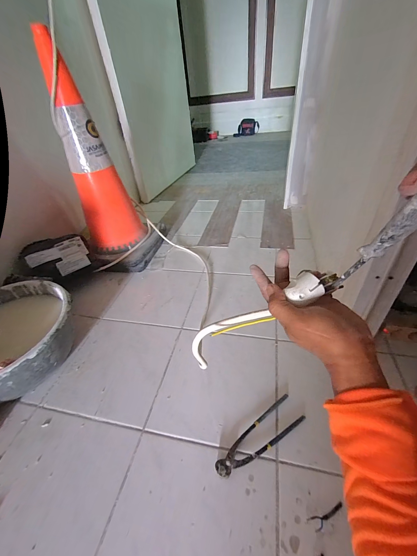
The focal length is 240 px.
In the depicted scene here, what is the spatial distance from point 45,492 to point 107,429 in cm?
14.3

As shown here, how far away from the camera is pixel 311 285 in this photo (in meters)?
0.27

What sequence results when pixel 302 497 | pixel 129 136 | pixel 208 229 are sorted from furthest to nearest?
pixel 129 136, pixel 208 229, pixel 302 497

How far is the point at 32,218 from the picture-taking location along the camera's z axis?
108.1 cm

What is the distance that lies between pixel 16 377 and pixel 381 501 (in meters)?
0.71

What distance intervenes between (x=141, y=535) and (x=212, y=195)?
5.538ft

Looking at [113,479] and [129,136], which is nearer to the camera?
[113,479]

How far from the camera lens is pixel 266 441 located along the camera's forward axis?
1.668 ft

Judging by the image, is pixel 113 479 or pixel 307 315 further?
pixel 113 479

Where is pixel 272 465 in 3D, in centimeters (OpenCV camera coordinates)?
(12.9, 38.2, 47.9)

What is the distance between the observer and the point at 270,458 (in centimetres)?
48.8

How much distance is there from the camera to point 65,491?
477 millimetres

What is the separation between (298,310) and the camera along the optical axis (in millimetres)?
252

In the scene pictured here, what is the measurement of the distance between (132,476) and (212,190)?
5.744 ft

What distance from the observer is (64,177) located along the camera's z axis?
1.09 m

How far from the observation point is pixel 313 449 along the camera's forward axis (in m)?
0.49

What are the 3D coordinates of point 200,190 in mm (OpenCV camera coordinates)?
(-61, -686, 1844)

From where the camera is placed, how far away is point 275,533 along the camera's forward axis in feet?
1.32

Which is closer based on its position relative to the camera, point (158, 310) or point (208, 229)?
point (158, 310)

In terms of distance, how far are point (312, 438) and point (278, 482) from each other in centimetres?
11.3

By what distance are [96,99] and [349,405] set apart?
1783 mm

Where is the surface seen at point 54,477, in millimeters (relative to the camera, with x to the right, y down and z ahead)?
(-325, 419, 496)

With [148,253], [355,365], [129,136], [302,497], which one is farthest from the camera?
[129,136]
